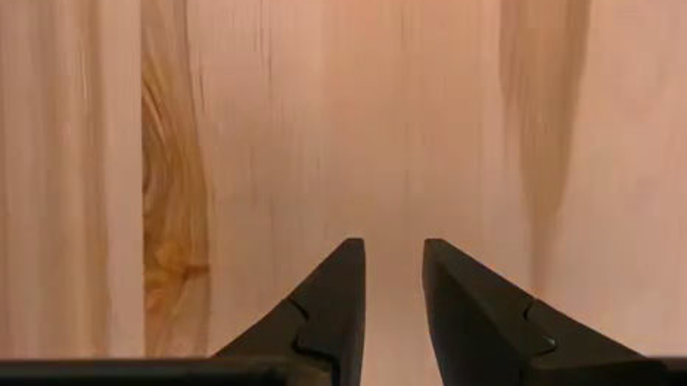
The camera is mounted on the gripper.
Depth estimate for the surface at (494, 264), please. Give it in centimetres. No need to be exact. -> About 14 centimetres
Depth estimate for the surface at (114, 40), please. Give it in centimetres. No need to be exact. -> About 12 centimetres
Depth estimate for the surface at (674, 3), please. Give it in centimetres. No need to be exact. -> About 15 centimetres
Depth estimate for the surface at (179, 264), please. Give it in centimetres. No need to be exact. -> About 12 centimetres
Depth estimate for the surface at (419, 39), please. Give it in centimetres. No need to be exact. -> About 13 centimetres
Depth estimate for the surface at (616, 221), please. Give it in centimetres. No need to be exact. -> About 15 centimetres
